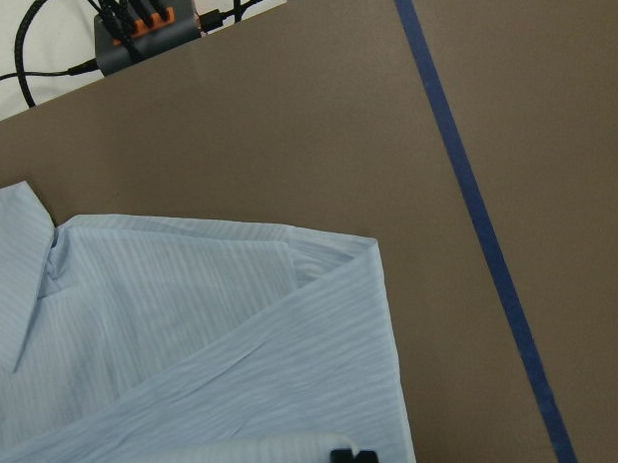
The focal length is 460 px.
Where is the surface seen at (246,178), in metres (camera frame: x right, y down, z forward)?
(-0.040, -0.034, 0.296)

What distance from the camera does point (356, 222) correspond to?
28.3 centimetres

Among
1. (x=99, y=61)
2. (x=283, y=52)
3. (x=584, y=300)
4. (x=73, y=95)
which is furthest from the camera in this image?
(x=99, y=61)

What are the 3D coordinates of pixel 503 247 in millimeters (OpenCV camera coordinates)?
(114, 10, 269)

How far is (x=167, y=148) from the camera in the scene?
305mm

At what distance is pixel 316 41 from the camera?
11.60 inches

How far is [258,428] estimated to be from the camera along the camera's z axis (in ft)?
0.924

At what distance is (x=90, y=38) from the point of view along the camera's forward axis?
43.3 cm

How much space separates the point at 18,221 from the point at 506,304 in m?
0.316

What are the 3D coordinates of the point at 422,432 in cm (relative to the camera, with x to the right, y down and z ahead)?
(6.6, 11.7, 26.8)

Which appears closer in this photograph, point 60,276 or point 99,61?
point 60,276

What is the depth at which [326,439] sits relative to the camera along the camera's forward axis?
17.6 cm

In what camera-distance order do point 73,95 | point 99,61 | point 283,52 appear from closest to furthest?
point 283,52 → point 73,95 → point 99,61

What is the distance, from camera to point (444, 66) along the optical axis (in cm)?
28.2

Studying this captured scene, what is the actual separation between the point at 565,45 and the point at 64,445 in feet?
1.314

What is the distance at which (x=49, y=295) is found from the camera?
309mm

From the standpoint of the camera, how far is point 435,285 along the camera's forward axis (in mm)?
273

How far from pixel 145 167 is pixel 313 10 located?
150 mm

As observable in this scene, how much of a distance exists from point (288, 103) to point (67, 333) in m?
0.209

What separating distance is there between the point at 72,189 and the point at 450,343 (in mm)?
264

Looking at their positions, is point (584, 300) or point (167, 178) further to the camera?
point (167, 178)

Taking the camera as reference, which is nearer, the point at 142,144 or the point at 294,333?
the point at 294,333

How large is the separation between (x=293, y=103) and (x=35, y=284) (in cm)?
20.8
